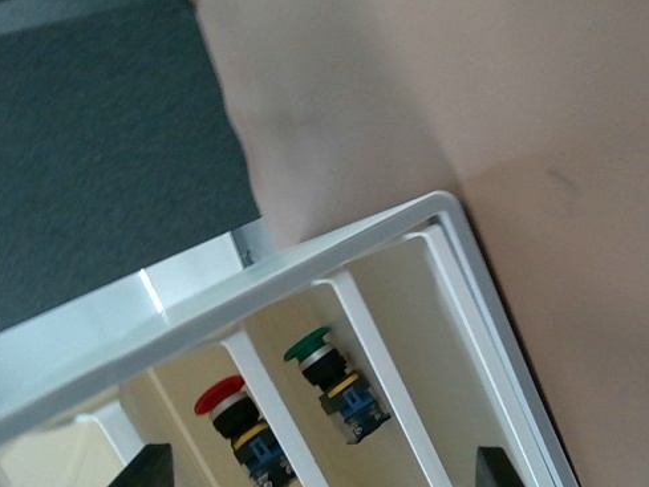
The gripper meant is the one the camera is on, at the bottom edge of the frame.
Would the gripper have to move left or right to meet the red-capped button? -> left
Tell me the along-axis distance from the gripper's tips to the red-capped button. Report lengths in inches. A rough figure will do. Number only. -> 6
